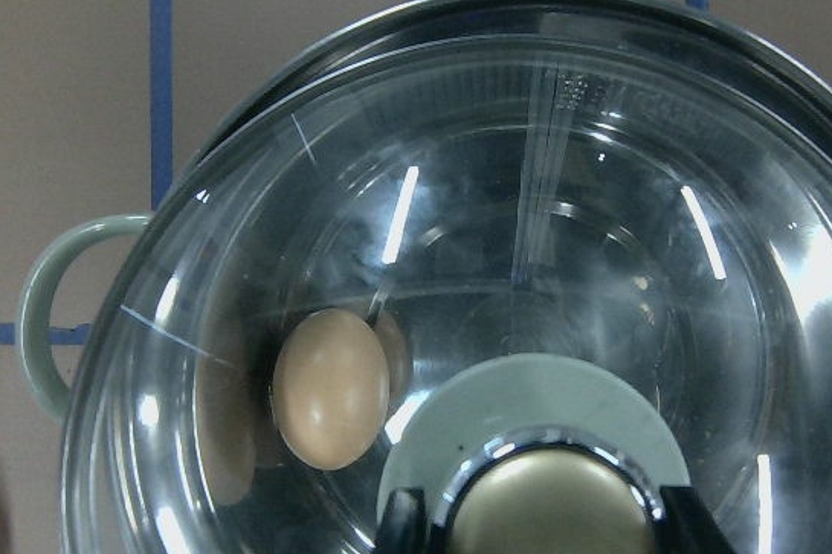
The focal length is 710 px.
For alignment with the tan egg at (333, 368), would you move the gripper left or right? Left
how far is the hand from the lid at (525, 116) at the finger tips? Approximately 13.8 cm
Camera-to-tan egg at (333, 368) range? Approximately 25.2 cm
